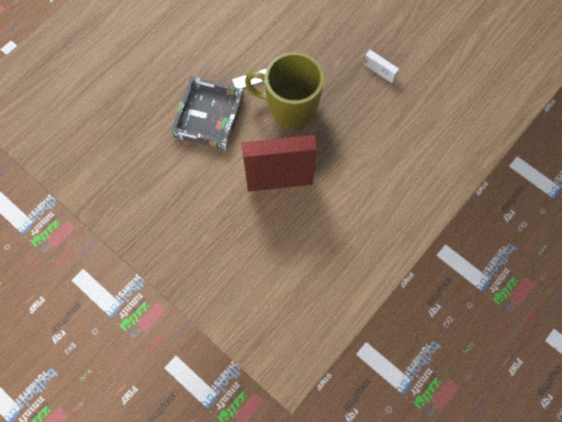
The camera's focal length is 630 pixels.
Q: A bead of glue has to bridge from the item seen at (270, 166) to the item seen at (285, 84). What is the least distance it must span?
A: 62 mm.
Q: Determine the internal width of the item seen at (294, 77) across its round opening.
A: 71 mm.
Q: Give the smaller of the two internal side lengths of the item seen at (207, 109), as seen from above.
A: 70 mm.
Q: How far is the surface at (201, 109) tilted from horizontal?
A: 0°.
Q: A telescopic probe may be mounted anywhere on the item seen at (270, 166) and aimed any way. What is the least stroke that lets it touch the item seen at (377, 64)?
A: 189 mm.
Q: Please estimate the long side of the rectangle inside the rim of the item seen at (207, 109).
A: 80 mm.
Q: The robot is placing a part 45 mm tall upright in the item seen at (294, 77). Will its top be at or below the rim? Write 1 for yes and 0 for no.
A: 1
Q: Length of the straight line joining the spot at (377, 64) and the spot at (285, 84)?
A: 138 mm.
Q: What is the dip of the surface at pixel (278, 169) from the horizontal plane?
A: 90°.
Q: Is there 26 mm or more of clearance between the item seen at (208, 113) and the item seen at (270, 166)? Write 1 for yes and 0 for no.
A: 1
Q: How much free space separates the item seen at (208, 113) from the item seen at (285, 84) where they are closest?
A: 11 mm.
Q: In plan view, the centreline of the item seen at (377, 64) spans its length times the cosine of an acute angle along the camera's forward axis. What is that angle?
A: 51°.
